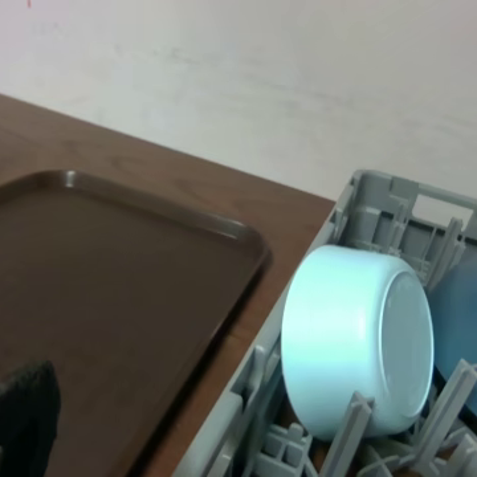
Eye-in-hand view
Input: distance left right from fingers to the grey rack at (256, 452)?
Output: 1.3 centimeters to the left
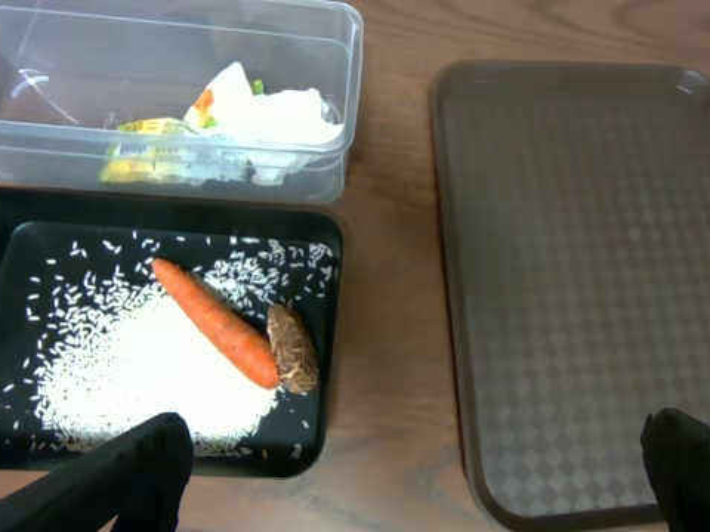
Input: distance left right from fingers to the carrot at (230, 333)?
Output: 13.4 centimeters to the left
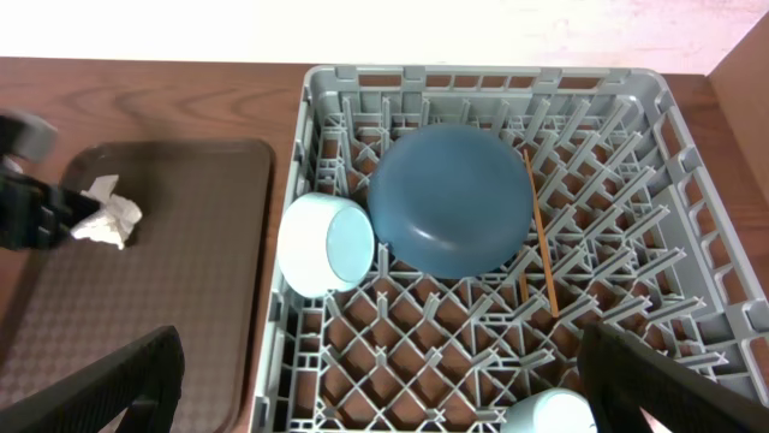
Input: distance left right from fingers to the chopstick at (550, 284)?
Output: 20.1 centimeters to the right
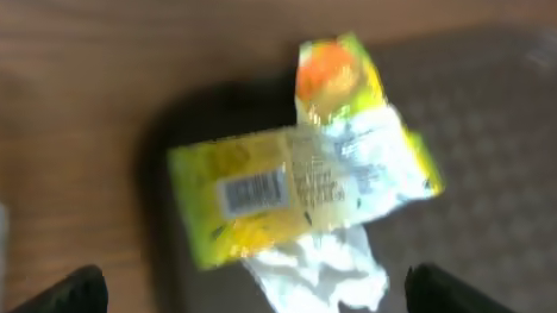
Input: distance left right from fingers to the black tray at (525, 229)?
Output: 16.1 centimeters to the right
